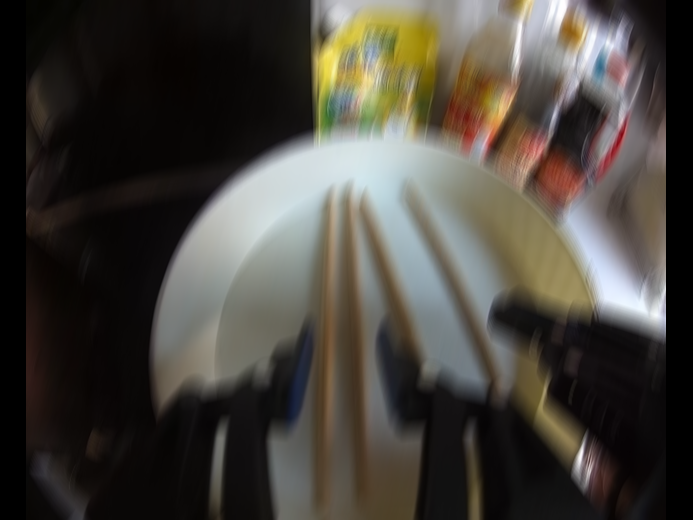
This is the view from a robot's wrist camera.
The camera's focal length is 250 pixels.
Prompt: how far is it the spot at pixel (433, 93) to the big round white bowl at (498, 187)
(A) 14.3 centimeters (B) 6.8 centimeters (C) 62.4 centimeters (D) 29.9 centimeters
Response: A

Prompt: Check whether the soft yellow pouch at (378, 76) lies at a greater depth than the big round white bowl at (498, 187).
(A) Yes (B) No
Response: A

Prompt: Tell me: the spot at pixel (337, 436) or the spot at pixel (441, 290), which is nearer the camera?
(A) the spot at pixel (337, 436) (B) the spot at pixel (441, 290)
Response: A

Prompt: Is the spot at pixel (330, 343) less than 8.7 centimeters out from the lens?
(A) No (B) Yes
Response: A

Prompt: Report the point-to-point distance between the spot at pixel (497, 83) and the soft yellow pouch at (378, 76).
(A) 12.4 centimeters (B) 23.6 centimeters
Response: A

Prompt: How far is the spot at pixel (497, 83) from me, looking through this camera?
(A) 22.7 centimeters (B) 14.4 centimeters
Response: B

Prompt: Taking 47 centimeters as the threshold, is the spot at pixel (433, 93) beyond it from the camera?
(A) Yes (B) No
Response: B

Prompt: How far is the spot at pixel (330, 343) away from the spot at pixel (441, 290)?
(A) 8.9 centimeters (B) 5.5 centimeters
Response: A

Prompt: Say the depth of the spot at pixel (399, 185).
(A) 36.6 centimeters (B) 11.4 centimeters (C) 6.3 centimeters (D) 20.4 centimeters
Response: D

